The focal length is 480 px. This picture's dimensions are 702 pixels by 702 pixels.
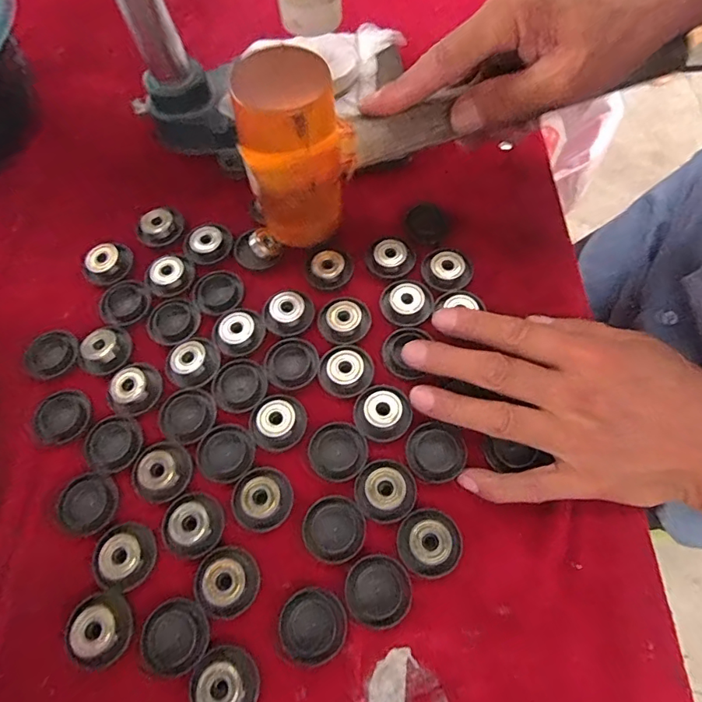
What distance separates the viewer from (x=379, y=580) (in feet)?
0.800

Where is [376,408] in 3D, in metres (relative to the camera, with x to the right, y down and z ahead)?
(0.015, 0.033, 0.276)

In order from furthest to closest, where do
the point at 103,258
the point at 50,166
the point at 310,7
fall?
the point at 50,166 → the point at 103,258 → the point at 310,7

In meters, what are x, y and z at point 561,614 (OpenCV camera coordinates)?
(0.105, 0.132, 0.240)

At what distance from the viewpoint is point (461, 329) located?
0.284 metres

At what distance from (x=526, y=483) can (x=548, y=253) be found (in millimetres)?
158

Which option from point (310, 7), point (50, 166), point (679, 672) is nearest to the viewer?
point (679, 672)

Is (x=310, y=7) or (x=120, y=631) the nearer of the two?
(x=120, y=631)

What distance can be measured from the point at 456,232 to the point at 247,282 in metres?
0.147

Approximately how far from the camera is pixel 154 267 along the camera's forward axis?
324mm

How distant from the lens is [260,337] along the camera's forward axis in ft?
1.000

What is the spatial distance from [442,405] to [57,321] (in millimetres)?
258

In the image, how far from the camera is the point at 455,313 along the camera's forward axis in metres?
0.289

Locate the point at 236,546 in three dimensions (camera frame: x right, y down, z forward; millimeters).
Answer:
(-61, 104, 255)

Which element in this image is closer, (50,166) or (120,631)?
(120,631)

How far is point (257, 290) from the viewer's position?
0.320 meters

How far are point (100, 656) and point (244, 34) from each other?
51.1cm

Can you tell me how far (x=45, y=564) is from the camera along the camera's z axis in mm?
264

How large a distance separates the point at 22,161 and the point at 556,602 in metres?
0.479

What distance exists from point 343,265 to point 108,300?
15.9 centimetres

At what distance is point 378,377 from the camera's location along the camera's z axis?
0.292 meters

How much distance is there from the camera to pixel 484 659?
0.234m
